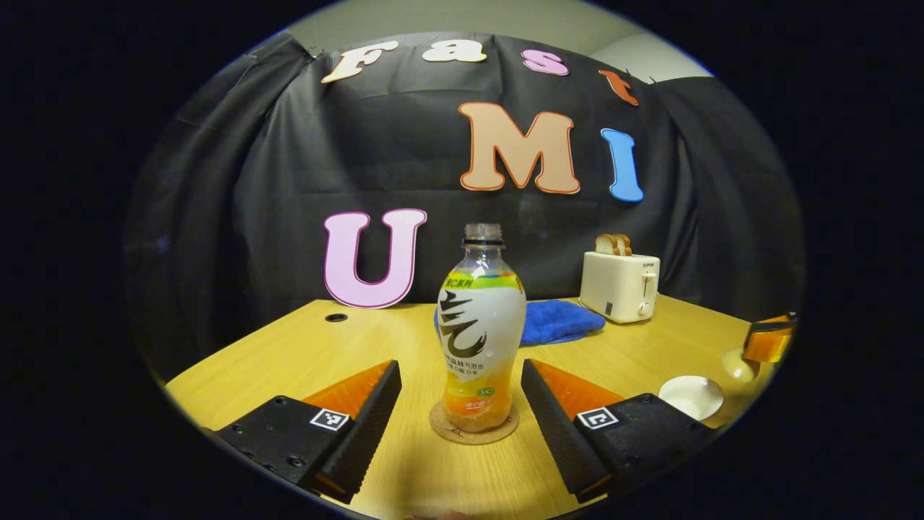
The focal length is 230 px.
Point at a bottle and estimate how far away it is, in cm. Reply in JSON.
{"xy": [482, 297], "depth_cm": 12.1}
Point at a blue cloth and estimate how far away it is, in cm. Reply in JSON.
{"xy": [563, 322], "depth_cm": 36.1}
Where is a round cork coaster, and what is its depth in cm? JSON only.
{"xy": [447, 430], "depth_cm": 15.3}
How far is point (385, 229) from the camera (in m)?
0.56
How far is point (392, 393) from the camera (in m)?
0.12
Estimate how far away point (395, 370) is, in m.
0.13
